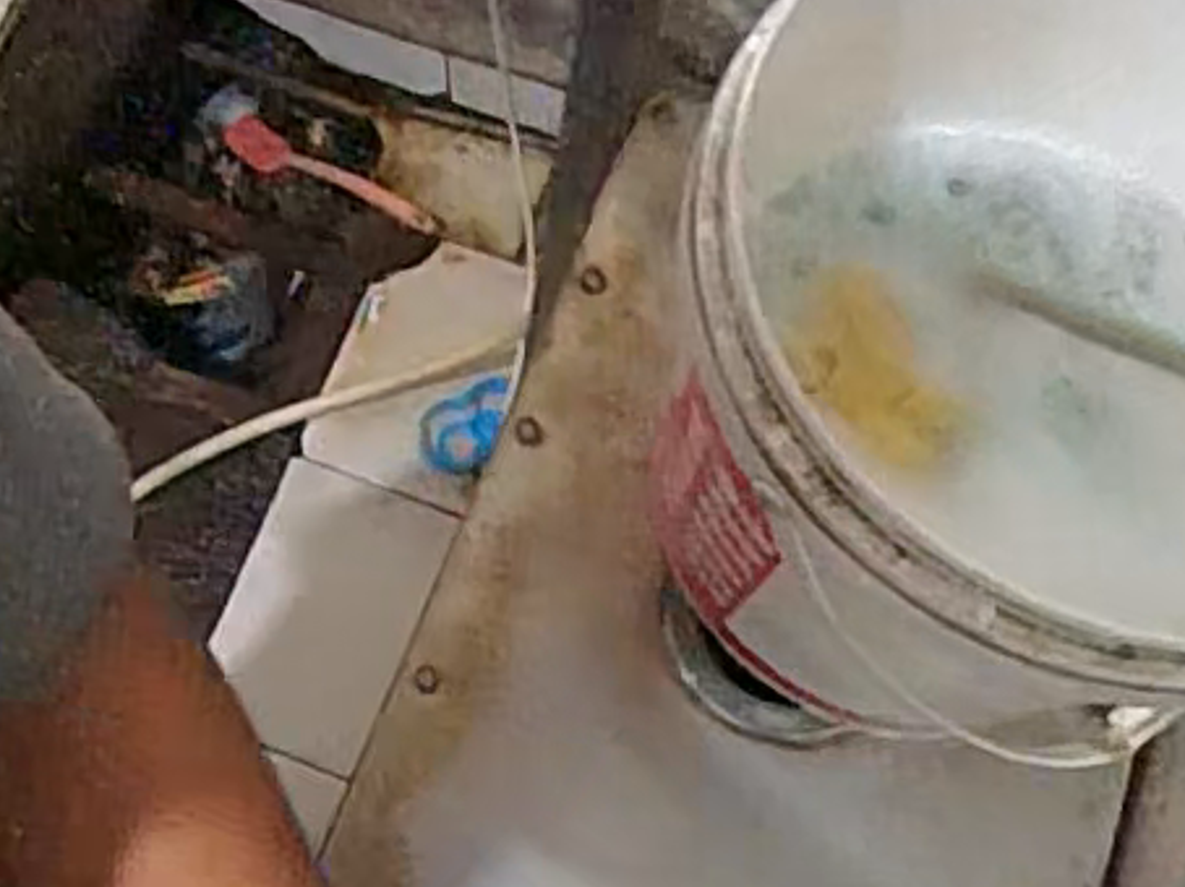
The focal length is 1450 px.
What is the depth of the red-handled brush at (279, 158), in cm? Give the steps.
Edge pixels: (212, 94), (430, 236)
Actual span across the view: about 29.9 cm
Span in the image = sqrt((430 - 212)^2 + (236 - 94)^2) = 260 px
Distance = focal length * actual span / span in the image = 1450 * 29.9 / 260 = 166.8 cm
